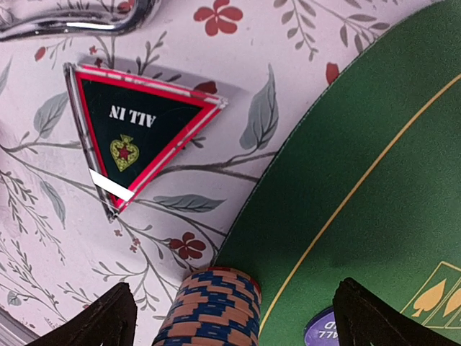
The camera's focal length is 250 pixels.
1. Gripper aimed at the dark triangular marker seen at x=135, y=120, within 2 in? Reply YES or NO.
NO
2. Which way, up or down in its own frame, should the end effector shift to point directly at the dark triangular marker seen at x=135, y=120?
up
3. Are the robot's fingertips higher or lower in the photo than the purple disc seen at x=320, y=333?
higher
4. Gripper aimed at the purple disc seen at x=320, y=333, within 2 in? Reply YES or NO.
NO
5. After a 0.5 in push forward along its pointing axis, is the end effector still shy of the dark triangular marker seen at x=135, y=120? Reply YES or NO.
YES
